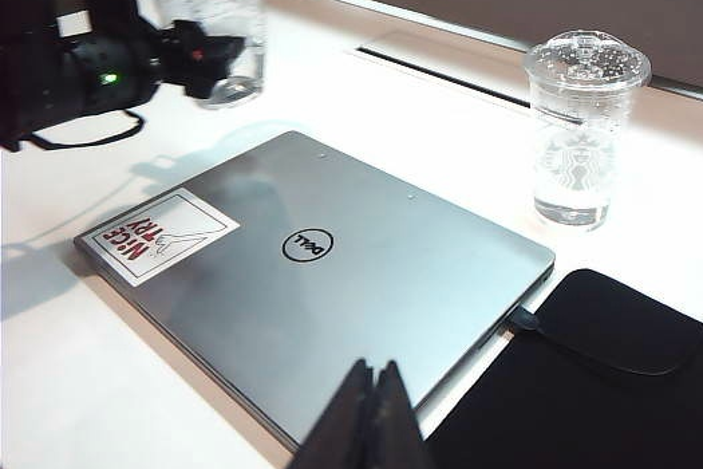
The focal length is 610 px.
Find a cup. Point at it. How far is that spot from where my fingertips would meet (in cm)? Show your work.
Where the fingertips would meet: pixel (379, 386), depth ≈ 9.6 cm
Cup: pixel (584, 74), depth ≈ 45.7 cm
Ahead = object depth − fingertip depth = 45.7 − 9.6 = 36.1 cm
Right of the fingertips ≈ 12.0 cm
Down from the fingertips ≈ -9.3 cm
Total distance = √(ahead² + right² + down²) = √(36.1² + 12.0² + (-9.3)²) = 39.2 cm
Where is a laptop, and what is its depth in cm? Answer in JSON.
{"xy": [296, 261], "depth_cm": 47.6}
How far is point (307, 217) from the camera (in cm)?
52.3
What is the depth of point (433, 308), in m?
0.429
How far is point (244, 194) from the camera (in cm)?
55.6
